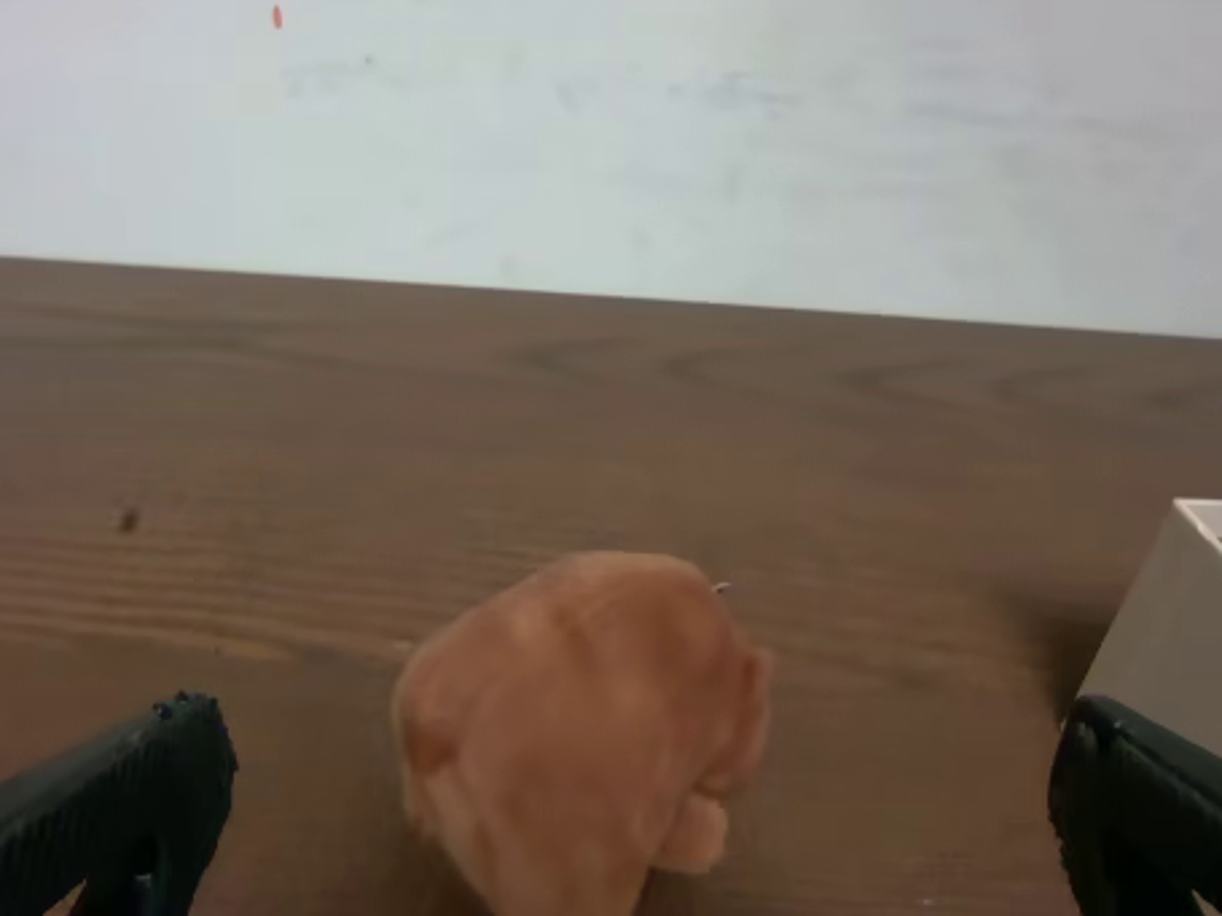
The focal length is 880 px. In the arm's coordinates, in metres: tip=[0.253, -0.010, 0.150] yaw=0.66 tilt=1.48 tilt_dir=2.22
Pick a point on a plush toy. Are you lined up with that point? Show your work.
Plush toy: at (578, 705)
Where the gripper would land if lowered straight down: below the image
Error right in the image ~ -0.004 m
Error up in the image ~ 0.084 m
Image right, in the arm's axes = (cos(yaw), sin(yaw)) = (cos(0.66), sin(0.66)) = (0.790, 0.613)
Image up, in the arm's axes = (-sin(yaw), cos(yaw)) = (-0.613, 0.790)
Move = error right * image right + error up * image up = -0.004 * (0.790, 0.613) + 0.084 * (-0.613, 0.790) = (-0.055, 0.064) m
Goal = tip + move = (0.253, -0.010) + (-0.055, 0.064) = (0.198, 0.054) m
Length of the move = sqrt((-0.055)**2 + 0.064**2) = 0.084 m
Lined up (within 0.02 m)? 0.084 >= 0.02, so no
